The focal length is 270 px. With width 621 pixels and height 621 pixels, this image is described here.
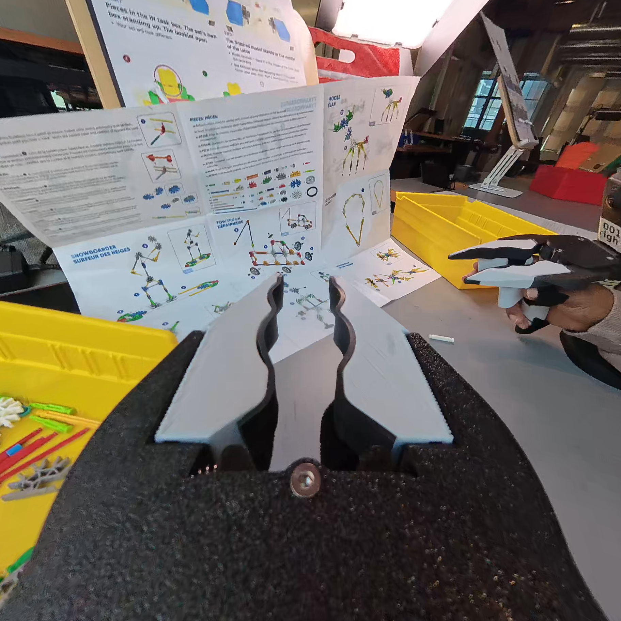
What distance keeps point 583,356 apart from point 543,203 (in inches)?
36.74

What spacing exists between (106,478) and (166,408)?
1.7 cm

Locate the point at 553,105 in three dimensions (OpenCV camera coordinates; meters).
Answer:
(4.255, -3.596, 4.763)

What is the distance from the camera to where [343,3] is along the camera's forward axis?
503mm

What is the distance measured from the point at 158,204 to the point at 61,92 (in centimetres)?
179.6

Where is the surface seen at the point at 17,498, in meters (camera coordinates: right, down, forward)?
(-0.193, 0.124, 0.183)

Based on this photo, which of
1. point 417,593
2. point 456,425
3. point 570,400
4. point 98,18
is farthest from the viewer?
point 570,400

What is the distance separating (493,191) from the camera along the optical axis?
41.63 inches

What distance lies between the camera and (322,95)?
14.04 inches

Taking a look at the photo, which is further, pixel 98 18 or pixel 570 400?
pixel 570 400

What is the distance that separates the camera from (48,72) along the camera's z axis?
1.081 m

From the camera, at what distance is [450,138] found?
3.487 meters

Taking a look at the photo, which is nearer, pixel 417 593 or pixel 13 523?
pixel 417 593

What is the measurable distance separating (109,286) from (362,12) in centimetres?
67.6

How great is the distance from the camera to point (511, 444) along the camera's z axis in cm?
6.3

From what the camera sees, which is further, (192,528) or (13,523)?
(13,523)

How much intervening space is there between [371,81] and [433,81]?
5.719 metres

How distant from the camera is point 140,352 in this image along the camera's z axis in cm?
19.7

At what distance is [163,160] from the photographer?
1.003 feet

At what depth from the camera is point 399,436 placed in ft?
0.211

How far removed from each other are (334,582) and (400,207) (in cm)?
69.3

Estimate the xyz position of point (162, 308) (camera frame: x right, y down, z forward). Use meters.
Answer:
(-0.194, -0.003, 0.359)

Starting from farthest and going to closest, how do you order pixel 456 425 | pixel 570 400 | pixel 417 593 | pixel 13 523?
pixel 570 400 > pixel 13 523 > pixel 456 425 > pixel 417 593
